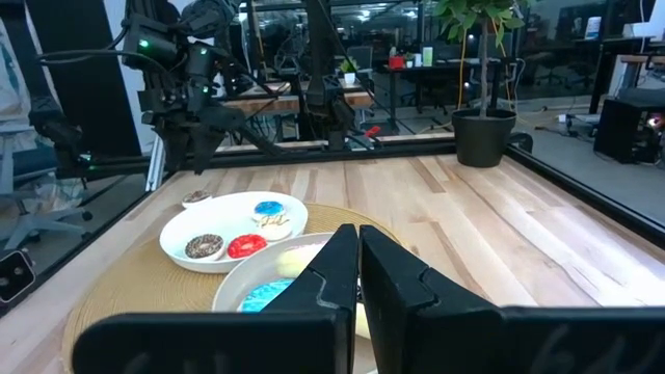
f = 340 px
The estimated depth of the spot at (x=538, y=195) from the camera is 53 cm.
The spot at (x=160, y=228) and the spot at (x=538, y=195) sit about 59 cm from each other.
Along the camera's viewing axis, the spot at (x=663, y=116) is 280 cm out.
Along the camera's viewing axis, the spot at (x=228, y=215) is 50 cm out.
